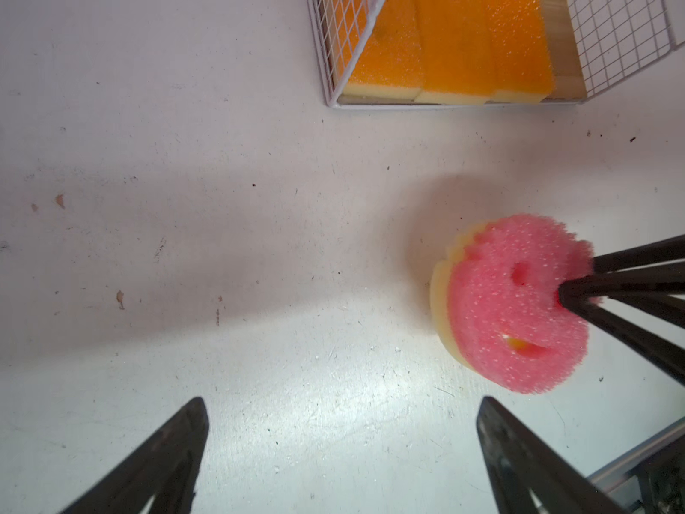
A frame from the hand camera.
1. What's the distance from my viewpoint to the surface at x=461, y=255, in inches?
7.0 in
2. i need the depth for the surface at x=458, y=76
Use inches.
9.0 in
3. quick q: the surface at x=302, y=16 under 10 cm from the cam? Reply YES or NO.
NO
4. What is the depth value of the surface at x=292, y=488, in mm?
198 mm
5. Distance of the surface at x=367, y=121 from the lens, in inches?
9.3 in
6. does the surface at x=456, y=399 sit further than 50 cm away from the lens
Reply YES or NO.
NO
